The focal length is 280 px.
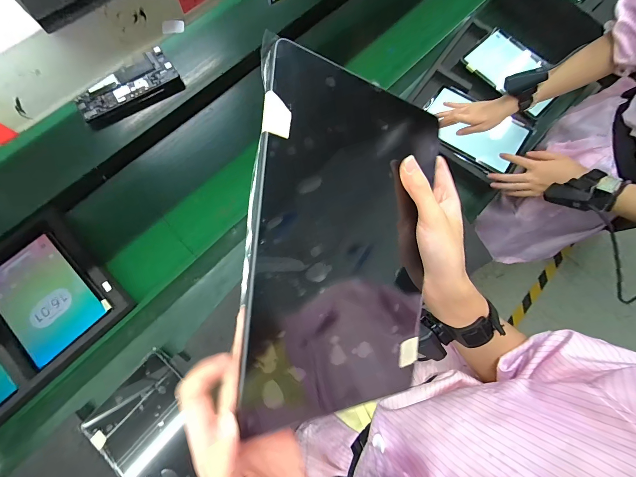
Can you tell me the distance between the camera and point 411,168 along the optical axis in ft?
0.753

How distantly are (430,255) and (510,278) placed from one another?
4.844 feet

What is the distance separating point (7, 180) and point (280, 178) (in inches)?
35.05

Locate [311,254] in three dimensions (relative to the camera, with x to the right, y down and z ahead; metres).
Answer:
(-0.005, 0.011, 0.195)

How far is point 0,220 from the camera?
0.692m

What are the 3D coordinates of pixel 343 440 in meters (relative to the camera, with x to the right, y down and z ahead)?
(0.034, 0.271, 0.375)

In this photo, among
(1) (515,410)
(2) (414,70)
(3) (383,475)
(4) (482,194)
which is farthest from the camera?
(2) (414,70)

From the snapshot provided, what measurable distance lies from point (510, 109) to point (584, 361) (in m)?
0.598

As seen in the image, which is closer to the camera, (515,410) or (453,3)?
(515,410)

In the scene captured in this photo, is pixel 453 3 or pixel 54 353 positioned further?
pixel 453 3

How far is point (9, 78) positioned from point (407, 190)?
0.299 metres

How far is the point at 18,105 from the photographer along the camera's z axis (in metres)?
0.206

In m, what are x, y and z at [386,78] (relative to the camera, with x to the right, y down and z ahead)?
(0.198, -0.463, 0.806)

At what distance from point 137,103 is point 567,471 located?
0.979 metres

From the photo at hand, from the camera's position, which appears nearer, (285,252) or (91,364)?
(285,252)

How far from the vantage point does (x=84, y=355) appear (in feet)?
1.785

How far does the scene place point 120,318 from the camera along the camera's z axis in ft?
1.829

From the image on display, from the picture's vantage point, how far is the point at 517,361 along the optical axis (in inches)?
11.88

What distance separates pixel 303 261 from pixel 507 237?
0.717 metres

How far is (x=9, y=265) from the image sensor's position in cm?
59.0

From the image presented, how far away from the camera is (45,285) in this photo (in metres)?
0.575

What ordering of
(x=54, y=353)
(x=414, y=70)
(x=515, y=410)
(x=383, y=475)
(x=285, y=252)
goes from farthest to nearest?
1. (x=414, y=70)
2. (x=54, y=353)
3. (x=383, y=475)
4. (x=515, y=410)
5. (x=285, y=252)

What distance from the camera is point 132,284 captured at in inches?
22.55
